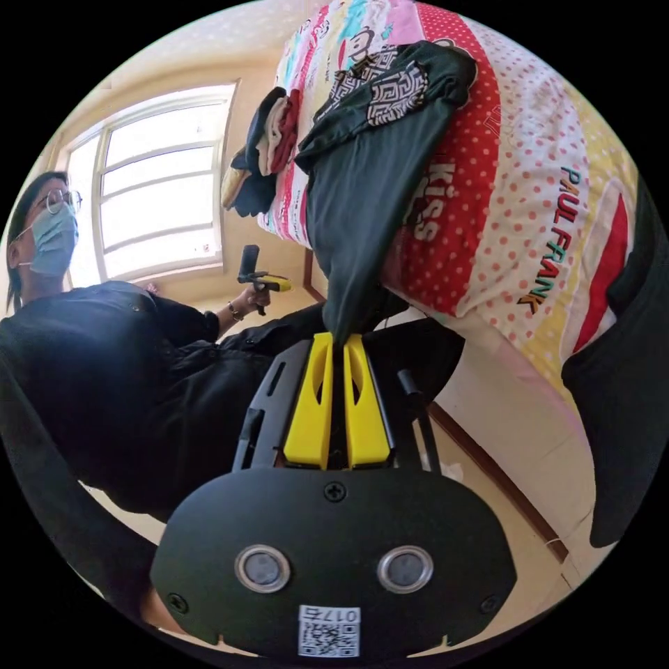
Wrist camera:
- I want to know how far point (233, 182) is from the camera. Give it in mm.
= 715
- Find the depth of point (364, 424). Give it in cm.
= 6.8
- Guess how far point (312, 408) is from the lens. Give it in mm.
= 75
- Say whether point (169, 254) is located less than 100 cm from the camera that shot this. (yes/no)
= No.
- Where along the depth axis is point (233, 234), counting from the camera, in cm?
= 155.4
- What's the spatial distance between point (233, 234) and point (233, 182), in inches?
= 37.9
